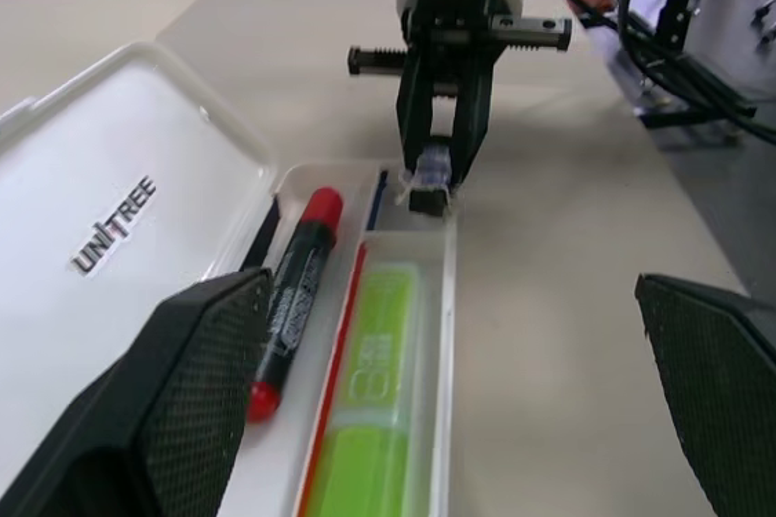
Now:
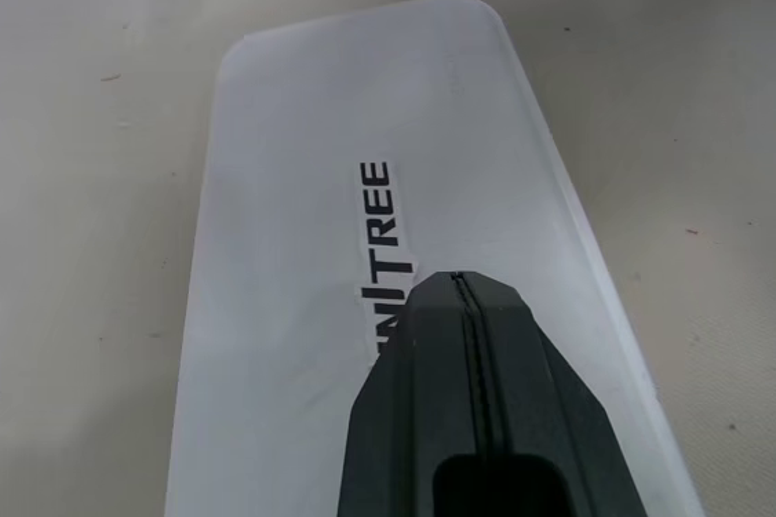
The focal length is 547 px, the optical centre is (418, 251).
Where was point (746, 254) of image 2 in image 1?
[544, 313]
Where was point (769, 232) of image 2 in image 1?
[564, 306]
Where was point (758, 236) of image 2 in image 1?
[556, 306]
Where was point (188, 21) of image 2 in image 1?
[274, 127]
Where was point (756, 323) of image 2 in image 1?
[532, 347]
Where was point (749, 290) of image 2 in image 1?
[536, 331]
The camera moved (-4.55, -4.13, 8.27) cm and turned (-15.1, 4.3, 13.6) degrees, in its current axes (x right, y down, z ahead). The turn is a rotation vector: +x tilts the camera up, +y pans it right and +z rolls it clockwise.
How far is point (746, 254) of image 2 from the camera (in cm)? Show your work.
Match in image 1: (544, 313)
Lens distortion: small
Without the rotation = (544, 313) rotated by (15.1, -4.3, -13.6) degrees = (497, 143)
Parallax in x = 497 − 746 = -249 px
Pixels from centre = 497 − 418 = 79 px
Depth = (focal length × move right − pixels from centre × move ahead) / parallax = (547 × (-4.55) − 79 × 8.27) / (-249) = (-2488.85 − 653.33) / (-249) = -3142.18 / (-249) = 12.6 cm
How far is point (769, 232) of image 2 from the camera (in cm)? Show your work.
Match in image 1: (564, 306)
Lens distortion: small
Without the rotation = (564, 306) rotated by (15.1, -4.3, -13.6) degrees = (515, 131)
Parallax in x = 515 − 769 = -254 px
Pixels from centre = 515 − 418 = 97 px
Depth = (focal length × move right − pixels from centre × move ahead) / parallax = (547 × (-4.55) − 97 × 8.27) / (-254) = (-2488.85 − 802.19) / (-254) = -3291.04 / (-254) = 13.0 cm
